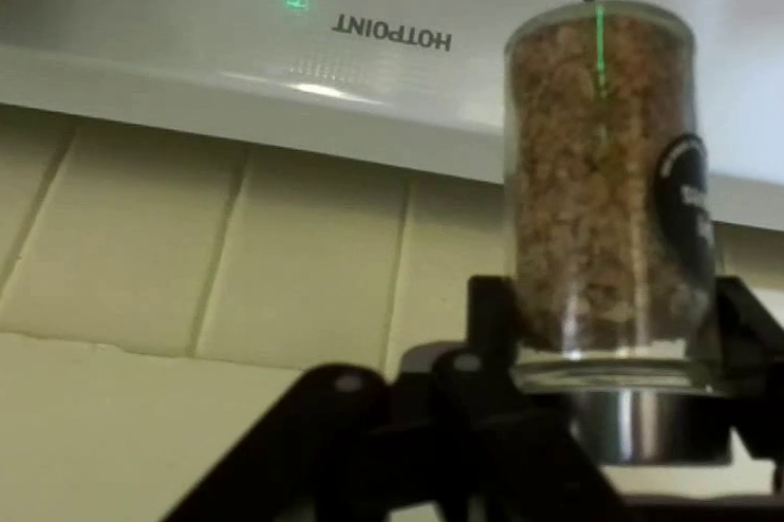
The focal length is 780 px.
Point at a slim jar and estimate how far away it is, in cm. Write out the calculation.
Position in the image: (605, 155)
Edges: (508, 203), (705, 194)
Size in pixels = sqrt((705 - 508)^2 + (203 - 194)^2) = 197 px
True size: about 3.9 cm
Depth = focal length * true size / size in pixels = 780 * 3.9 / 197 = 15.4 cm
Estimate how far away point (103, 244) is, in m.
0.35
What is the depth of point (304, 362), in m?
0.34
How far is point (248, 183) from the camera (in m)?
0.38
